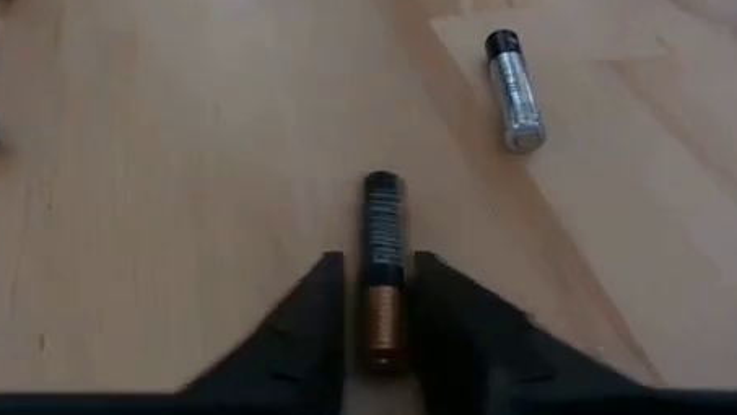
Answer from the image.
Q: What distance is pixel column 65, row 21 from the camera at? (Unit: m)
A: About 0.143 m
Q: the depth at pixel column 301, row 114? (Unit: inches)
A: About 4.8 in
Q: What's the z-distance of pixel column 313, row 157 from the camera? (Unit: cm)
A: About 11.4 cm
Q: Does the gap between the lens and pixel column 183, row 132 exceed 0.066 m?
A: Yes
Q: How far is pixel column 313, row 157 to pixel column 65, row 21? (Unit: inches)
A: About 3.6 in
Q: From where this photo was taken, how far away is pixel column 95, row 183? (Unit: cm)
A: About 11.1 cm
